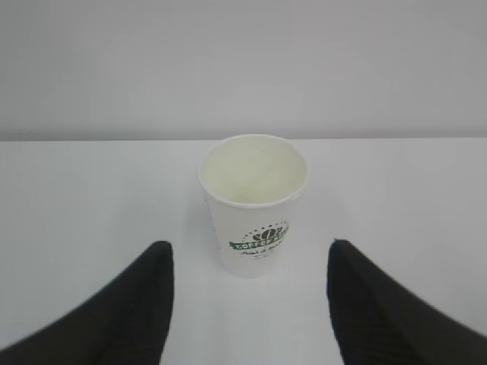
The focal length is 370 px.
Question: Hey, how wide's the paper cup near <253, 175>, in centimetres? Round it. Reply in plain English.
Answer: To fit around the paper cup near <253, 175>, the fingers should spread 7 cm.

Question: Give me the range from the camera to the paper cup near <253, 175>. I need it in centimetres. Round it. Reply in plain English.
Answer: The distance from the camera to the paper cup near <253, 175> is 34 cm.

